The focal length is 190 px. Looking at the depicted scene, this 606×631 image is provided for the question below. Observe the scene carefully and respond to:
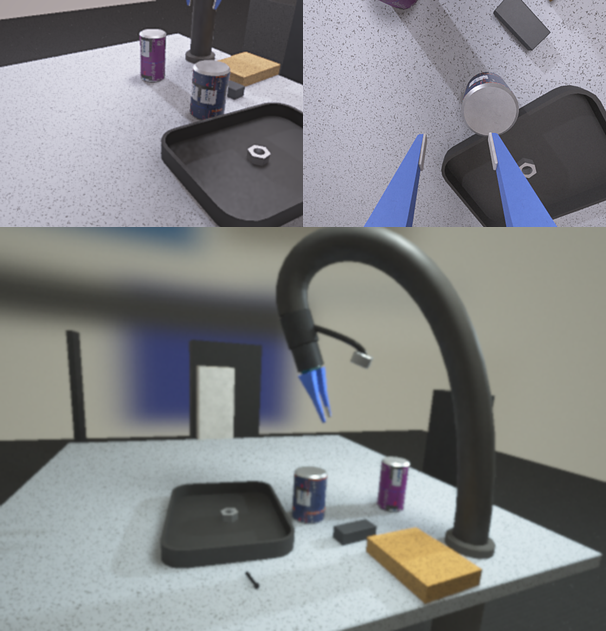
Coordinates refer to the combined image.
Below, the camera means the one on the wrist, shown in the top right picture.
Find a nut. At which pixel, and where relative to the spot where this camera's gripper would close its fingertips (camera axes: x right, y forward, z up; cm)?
(528, 171), offset (14.7, 24.3, -9.9)

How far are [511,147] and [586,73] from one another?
0.18 m

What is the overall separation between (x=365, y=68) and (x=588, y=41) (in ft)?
1.26

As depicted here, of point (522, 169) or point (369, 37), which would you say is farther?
point (522, 169)

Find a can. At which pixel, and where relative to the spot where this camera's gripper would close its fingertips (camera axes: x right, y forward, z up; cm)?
[489, 105], offset (4.2, 10.3, 2.7)

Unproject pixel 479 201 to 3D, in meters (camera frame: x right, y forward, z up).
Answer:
(0.058, 0.427, -0.201)

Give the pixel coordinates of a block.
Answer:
(521, 23)

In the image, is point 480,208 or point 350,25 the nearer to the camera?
point 350,25

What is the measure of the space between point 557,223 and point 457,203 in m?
0.23

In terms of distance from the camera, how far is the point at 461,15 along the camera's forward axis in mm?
303

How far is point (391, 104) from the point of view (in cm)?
37.2

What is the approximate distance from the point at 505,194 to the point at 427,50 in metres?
0.29

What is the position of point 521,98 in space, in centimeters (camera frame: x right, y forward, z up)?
(12.1, 33.8, 2.7)

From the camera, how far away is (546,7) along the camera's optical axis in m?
0.29

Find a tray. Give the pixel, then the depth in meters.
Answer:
(553,150), 0.362 meters

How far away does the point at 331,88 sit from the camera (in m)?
0.38

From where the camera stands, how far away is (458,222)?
18.13 inches

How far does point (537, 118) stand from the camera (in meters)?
0.34

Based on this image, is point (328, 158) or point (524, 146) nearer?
point (524, 146)

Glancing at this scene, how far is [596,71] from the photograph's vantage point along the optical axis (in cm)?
30.8

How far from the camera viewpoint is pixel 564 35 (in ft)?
0.97
